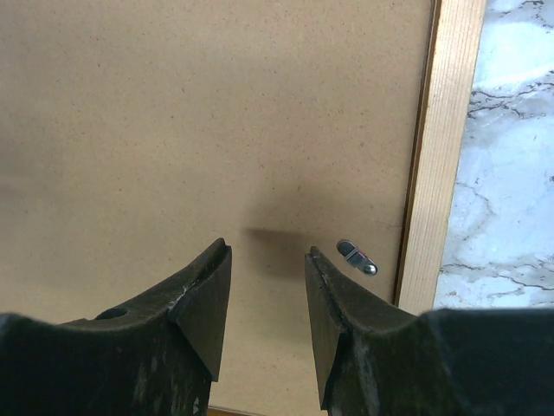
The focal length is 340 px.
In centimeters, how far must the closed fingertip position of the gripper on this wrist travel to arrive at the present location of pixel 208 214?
3.8

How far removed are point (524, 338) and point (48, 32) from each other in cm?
20.1

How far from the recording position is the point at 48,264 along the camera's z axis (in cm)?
19.6

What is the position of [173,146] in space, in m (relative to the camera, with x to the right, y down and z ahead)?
(-0.050, -0.030, 0.159)

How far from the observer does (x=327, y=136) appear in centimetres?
14.5

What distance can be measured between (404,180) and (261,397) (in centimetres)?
14.7

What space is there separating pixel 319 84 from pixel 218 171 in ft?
0.195

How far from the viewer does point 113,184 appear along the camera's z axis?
171 millimetres

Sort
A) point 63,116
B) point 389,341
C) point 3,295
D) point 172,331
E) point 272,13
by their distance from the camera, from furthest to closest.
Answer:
1. point 3,295
2. point 63,116
3. point 272,13
4. point 172,331
5. point 389,341

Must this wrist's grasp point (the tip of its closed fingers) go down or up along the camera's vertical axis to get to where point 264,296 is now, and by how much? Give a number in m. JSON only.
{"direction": "down", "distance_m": 0.025}

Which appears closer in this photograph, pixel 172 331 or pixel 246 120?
pixel 172 331

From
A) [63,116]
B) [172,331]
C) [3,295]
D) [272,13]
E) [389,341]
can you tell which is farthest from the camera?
[3,295]

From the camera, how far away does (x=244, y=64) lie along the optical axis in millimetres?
142

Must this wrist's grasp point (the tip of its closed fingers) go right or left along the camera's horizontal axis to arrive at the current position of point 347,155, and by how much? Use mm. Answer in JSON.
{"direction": "right", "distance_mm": 35}

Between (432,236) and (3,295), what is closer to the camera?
(432,236)

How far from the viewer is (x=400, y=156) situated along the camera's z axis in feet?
0.468

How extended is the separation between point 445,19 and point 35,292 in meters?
0.253

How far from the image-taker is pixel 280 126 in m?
0.147

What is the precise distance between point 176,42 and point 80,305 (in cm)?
15.9

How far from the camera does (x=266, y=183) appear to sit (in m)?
0.156

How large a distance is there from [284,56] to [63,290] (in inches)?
7.16

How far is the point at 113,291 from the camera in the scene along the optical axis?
0.192 meters

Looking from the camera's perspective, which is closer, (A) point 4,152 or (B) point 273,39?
(B) point 273,39

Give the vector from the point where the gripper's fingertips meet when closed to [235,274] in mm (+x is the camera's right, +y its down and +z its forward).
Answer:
(-17, 13, 25)

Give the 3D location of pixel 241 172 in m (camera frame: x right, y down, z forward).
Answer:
(-0.018, -0.017, 0.157)

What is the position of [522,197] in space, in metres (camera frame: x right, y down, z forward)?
(0.107, -0.006, 0.148)

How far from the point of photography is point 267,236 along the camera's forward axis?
0.164 m
